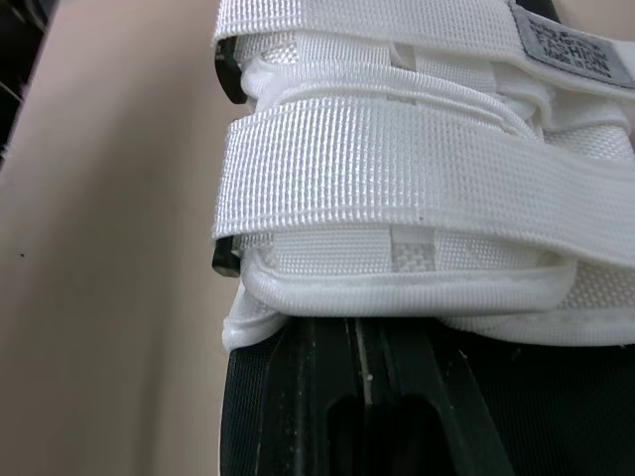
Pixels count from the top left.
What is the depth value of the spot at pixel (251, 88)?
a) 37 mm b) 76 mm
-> b
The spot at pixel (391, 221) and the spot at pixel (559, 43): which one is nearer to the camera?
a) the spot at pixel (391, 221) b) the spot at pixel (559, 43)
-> a
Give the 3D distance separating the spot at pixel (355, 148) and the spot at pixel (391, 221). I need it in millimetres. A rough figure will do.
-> 13 mm
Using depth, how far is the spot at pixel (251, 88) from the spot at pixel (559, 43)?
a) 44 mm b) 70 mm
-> b
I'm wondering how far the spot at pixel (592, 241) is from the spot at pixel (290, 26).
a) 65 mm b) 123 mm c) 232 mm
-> a
